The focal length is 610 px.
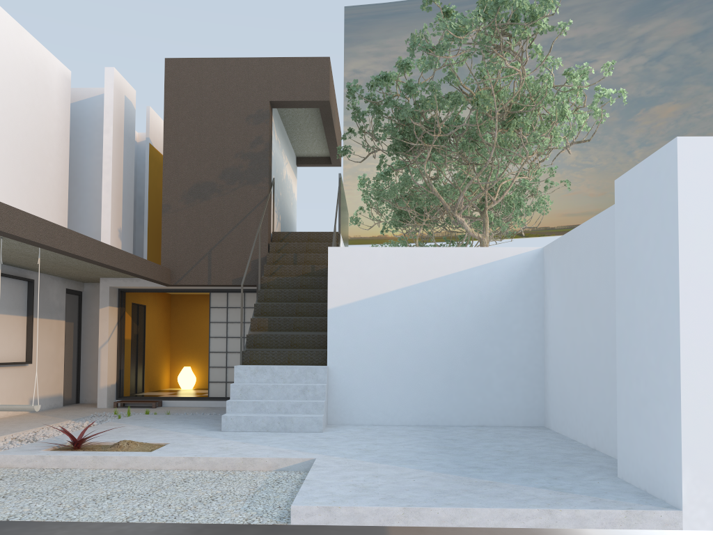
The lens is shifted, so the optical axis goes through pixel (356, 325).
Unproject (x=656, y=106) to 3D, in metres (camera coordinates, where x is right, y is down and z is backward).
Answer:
(9.25, -6.77, -18.96)

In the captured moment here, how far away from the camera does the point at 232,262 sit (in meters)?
10.0

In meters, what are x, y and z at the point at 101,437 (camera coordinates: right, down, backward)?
(-2.68, 1.18, -6.46)

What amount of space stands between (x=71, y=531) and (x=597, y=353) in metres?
5.20

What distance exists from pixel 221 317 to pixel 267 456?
5.75 m

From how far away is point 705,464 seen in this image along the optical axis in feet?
12.0

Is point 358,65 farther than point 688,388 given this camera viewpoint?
Yes

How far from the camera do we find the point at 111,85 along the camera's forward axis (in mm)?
10496

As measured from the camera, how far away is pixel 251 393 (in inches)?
292

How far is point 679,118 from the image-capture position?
1856 centimetres

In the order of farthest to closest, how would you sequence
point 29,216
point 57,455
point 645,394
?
point 29,216 → point 57,455 → point 645,394

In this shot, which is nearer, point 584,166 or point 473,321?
point 473,321

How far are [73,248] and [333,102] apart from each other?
5.86m

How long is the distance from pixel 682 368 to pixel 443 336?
415 cm

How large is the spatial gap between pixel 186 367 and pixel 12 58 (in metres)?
6.52

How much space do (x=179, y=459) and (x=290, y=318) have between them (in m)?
3.43

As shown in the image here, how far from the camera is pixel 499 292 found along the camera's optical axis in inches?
305

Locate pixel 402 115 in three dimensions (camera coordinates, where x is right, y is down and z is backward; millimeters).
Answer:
(651, -2990, -8771)

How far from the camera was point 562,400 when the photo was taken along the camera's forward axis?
694 centimetres

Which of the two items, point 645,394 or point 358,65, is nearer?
point 645,394

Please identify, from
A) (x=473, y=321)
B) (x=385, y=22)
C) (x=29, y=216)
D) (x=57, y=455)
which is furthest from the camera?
(x=385, y=22)

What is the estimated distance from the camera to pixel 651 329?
4.06 m

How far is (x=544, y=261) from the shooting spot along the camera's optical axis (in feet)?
25.3
